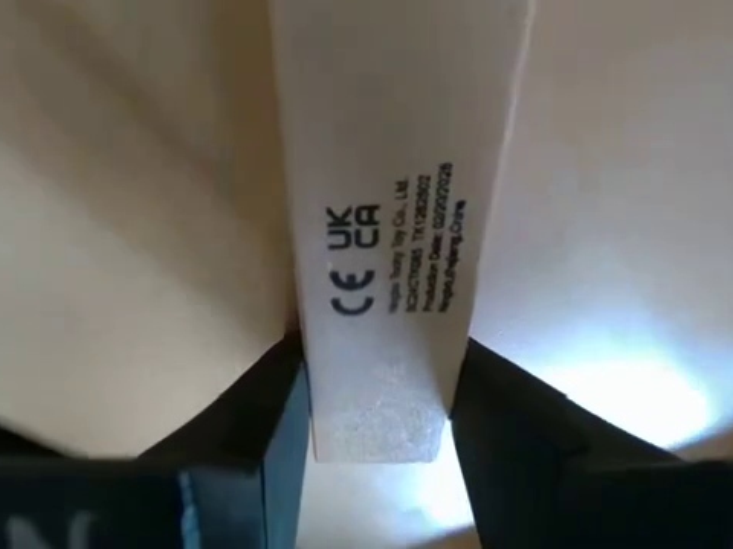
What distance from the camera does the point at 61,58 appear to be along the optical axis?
0.225 ft

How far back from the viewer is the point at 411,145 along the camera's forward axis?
64mm

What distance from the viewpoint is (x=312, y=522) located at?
156mm

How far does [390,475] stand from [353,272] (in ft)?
0.292

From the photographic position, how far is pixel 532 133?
0.085 meters

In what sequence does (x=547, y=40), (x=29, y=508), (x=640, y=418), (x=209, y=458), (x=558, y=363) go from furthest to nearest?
1. (x=640, y=418)
2. (x=558, y=363)
3. (x=547, y=40)
4. (x=209, y=458)
5. (x=29, y=508)

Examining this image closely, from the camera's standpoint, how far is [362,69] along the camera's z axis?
5.8 cm

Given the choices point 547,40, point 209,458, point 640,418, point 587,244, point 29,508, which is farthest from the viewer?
point 640,418

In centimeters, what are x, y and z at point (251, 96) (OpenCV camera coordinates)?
(-1.8, -2.8, 7.6)

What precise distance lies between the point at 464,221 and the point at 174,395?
8.1 centimetres

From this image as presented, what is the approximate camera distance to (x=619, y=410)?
14.3 cm

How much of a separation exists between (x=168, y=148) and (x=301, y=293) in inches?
1.28

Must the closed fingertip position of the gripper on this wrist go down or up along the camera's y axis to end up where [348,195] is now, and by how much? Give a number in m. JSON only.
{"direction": "up", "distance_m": 0.028}

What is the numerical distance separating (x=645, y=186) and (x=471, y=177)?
0.046 metres

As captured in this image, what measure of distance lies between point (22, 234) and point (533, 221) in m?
0.094

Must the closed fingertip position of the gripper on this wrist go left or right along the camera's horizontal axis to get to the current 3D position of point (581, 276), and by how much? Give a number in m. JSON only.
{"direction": "right", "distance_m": 0.042}

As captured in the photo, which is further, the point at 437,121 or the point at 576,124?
the point at 576,124

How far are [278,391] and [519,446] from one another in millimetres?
36

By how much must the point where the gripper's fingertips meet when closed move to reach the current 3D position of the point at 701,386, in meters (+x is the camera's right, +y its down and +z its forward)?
(0.089, 0.013, 0.032)

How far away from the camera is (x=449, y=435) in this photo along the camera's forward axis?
0.114m

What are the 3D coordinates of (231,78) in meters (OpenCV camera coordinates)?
(-0.021, -0.030, 0.074)

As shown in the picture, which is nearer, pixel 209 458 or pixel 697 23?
pixel 209 458

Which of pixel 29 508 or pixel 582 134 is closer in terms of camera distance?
pixel 29 508

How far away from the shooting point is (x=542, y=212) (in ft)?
0.313

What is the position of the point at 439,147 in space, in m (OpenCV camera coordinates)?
(0.009, -0.016, 0.064)

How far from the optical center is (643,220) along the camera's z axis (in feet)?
0.325

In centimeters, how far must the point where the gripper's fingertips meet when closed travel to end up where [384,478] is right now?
5.3
